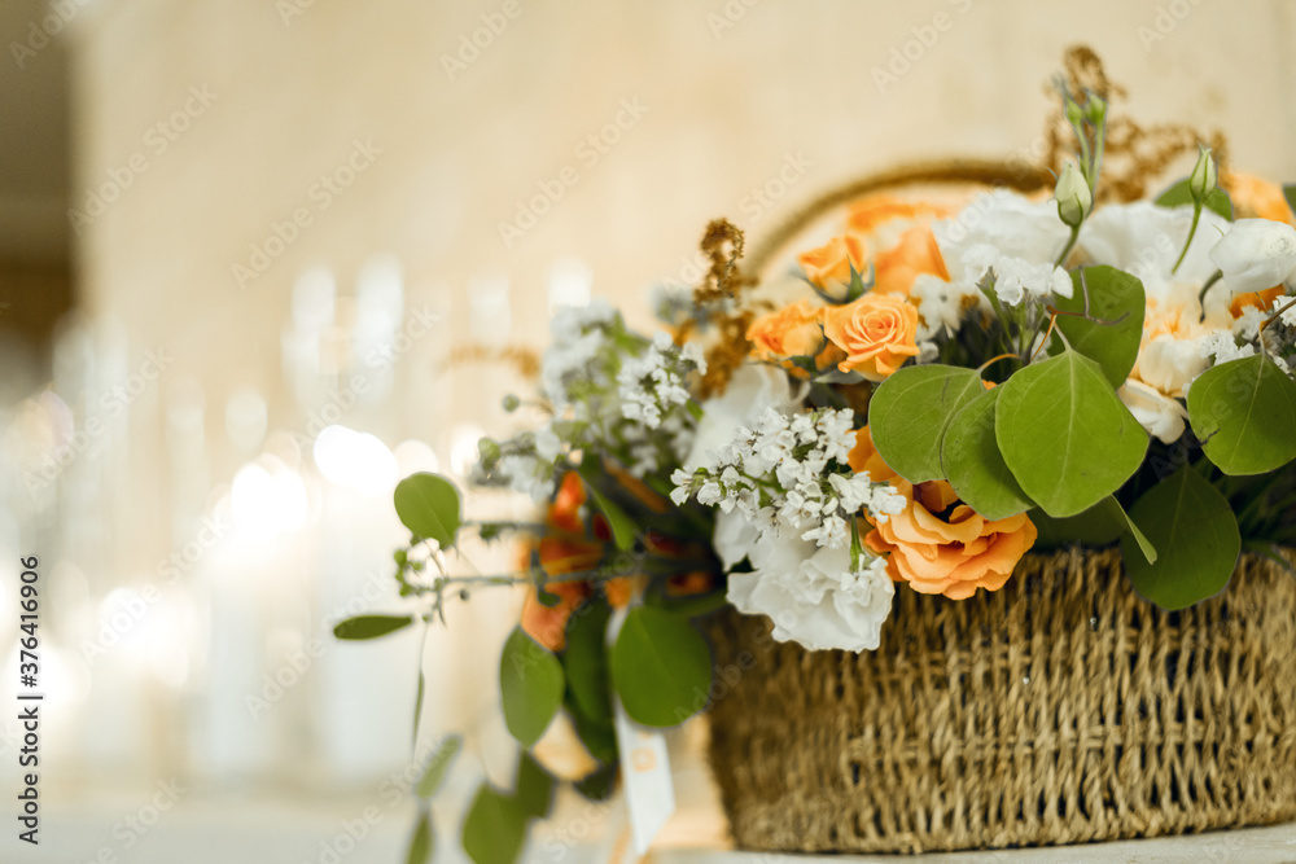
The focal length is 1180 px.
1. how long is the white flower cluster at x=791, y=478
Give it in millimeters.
83
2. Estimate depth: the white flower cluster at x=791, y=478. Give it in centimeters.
42.6
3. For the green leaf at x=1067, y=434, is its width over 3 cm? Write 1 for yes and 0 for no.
1
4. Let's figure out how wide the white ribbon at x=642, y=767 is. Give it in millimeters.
22
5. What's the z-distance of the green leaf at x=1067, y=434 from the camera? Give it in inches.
15.6
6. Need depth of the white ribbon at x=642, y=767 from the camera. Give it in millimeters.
550
